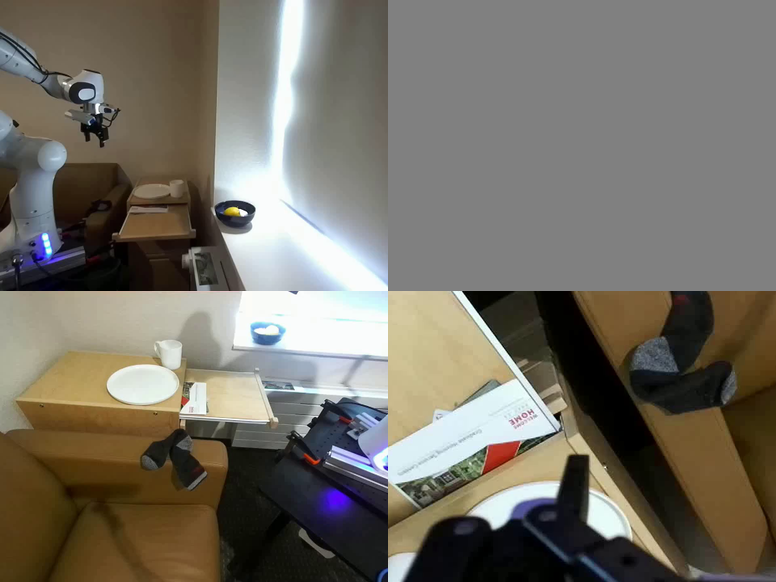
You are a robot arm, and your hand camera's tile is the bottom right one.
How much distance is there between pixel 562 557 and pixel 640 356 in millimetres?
483

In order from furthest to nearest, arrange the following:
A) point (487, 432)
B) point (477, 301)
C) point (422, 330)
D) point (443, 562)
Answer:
point (477, 301)
point (487, 432)
point (422, 330)
point (443, 562)

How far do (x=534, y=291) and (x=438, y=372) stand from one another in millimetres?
598

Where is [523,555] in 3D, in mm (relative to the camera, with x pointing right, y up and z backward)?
(-14, -28, -114)

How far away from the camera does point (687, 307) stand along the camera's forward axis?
55.1 centimetres

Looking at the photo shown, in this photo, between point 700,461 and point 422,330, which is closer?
point 422,330

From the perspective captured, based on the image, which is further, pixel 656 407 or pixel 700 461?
pixel 700 461

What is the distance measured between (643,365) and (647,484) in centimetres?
64.7

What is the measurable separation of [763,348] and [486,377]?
51.7 cm

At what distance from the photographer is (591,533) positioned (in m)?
0.107

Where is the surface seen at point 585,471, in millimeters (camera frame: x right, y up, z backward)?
(1, -11, -145)

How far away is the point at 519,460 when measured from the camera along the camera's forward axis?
0.616m

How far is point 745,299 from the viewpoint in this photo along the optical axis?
75.0 cm

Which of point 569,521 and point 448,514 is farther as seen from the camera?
point 448,514

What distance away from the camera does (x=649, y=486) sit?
115.3 cm

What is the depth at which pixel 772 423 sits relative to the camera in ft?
2.829

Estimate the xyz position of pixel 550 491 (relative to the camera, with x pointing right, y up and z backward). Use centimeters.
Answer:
(-4.0, -7.4, -63.0)

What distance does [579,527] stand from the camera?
112 mm

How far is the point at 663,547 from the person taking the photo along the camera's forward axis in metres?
0.753

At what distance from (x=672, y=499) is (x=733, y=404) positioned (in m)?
0.274

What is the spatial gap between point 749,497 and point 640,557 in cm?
71.5

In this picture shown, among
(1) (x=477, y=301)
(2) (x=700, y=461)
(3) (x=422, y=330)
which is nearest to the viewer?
(3) (x=422, y=330)

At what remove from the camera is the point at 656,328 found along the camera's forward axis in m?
0.560
